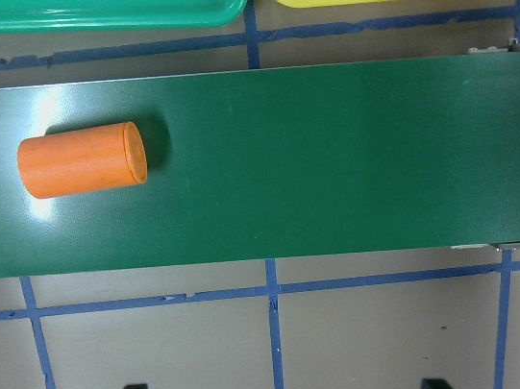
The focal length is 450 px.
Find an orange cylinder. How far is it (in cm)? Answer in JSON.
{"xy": [100, 158], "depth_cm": 31.9}
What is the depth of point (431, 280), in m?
0.455
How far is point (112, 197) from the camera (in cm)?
35.6
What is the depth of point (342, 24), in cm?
38.9
